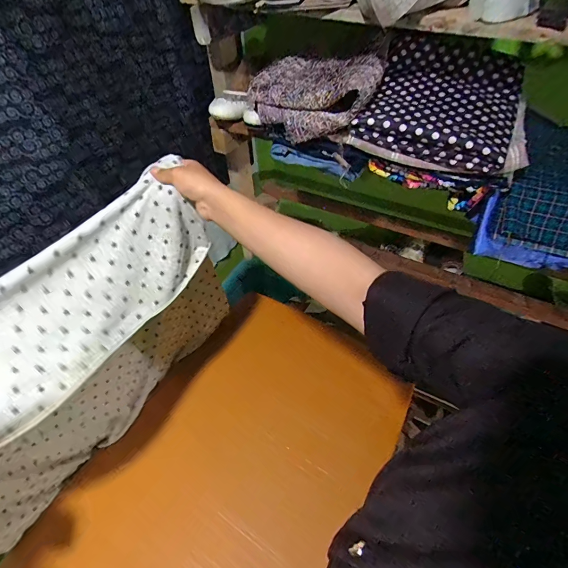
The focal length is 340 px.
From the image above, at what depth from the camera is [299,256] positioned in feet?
1.305

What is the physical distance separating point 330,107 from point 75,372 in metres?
0.526

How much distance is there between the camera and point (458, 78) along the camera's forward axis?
22.80 inches

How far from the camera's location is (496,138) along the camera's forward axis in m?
0.492

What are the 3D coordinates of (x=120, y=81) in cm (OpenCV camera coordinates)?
(-30.0, -37.1, 62.5)

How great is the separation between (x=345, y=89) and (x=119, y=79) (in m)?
0.416

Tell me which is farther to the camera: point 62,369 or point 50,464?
point 50,464

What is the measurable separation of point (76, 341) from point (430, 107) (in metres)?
0.615

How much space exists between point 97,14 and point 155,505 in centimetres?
82.1

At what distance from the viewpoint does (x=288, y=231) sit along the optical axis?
405mm

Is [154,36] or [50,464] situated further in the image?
[154,36]

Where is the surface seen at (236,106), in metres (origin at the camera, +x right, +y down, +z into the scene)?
(-0.095, -0.357, 0.685)

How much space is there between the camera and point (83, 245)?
0.414 m

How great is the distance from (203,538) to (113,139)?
722 millimetres

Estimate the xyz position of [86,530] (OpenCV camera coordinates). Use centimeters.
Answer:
(-32.0, 40.0, 55.3)

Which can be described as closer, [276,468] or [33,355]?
[33,355]

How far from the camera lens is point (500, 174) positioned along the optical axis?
511 mm

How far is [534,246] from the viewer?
545 millimetres

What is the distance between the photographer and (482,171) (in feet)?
1.668

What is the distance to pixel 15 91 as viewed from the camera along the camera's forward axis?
18.74 inches

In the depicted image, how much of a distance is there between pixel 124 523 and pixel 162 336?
314mm

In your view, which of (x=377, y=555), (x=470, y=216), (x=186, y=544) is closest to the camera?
(x=377, y=555)

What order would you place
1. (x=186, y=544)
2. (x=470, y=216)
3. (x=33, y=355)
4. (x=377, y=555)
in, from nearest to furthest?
(x=377, y=555) < (x=33, y=355) < (x=186, y=544) < (x=470, y=216)
